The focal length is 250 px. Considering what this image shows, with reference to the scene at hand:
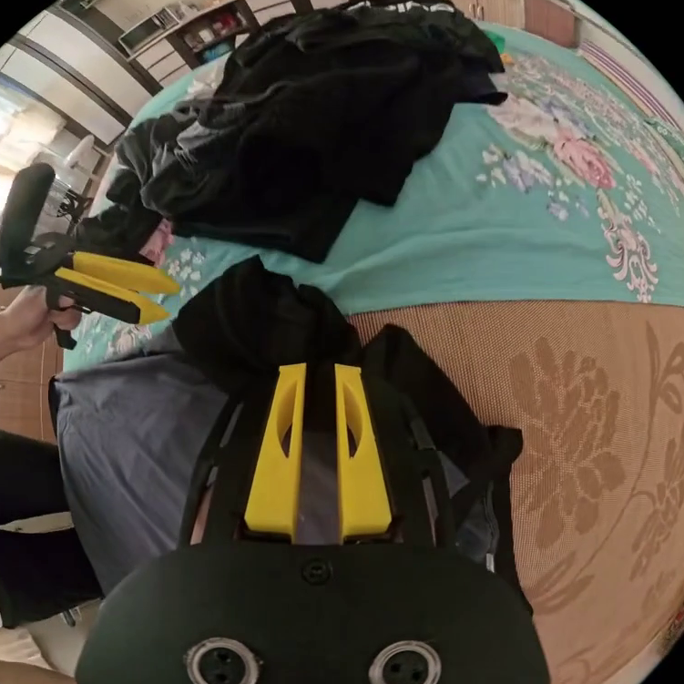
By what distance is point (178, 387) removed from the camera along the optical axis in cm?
31.7

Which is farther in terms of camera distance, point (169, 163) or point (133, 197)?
point (133, 197)

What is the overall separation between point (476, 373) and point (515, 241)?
18.5 centimetres

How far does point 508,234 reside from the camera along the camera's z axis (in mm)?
288

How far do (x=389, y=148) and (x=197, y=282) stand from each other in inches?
13.54

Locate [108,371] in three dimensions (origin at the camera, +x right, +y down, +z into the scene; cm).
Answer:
(-42.7, 4.1, 34.0)

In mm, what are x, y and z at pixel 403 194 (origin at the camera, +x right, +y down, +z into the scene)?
(90, -208, 327)

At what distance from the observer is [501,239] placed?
0.289 metres

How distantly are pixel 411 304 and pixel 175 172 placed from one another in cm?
34.4

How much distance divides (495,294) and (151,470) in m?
0.551

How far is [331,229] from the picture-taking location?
1.075 feet

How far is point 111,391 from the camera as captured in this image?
1.094 feet

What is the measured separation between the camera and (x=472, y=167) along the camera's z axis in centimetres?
31.5

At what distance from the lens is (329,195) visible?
321 millimetres

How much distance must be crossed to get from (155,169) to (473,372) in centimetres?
49.3

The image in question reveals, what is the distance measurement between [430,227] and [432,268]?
0.198 ft

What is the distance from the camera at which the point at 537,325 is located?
270mm

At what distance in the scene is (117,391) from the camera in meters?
0.331

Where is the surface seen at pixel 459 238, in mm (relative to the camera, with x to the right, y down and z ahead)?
(152, -135, 300)
